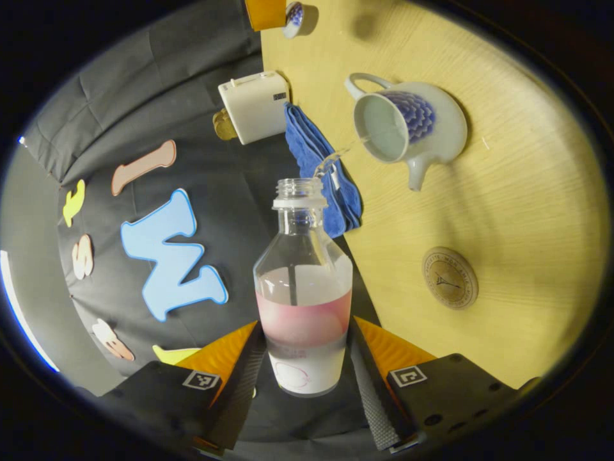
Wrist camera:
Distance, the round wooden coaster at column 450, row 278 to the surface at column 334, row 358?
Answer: 19.0 centimetres.
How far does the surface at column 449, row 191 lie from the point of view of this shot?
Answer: 16.5 centimetres.
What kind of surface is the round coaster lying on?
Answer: A light wooden tabletop
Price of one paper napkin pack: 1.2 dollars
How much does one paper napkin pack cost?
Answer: One paper napkin pack costs 1.2 dollars.
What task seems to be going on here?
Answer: Pouring water from a bottle
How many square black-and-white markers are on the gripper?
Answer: There are two square markers on the gripper.
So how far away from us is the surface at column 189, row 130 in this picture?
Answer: 51.0 centimetres.
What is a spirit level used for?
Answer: A spirit level is used to check whether a surface is level or upright.
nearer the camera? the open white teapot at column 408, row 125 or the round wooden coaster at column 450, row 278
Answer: The open white teapot.
